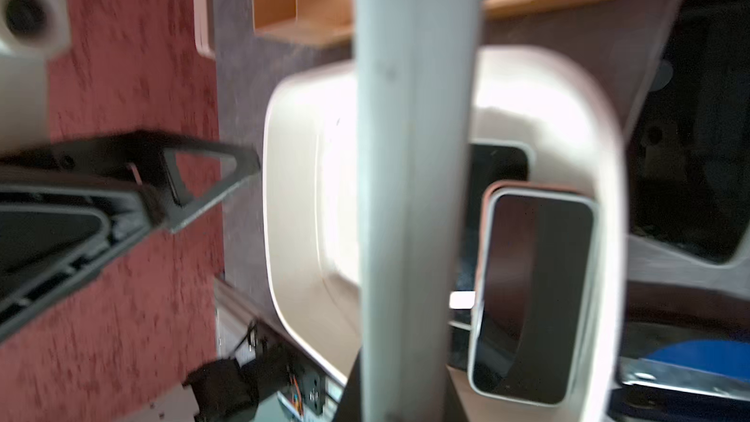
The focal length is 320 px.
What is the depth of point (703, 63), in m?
0.190
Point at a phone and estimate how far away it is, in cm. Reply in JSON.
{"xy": [539, 223], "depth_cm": 23.8}
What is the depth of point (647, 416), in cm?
19.6
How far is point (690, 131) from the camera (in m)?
0.195
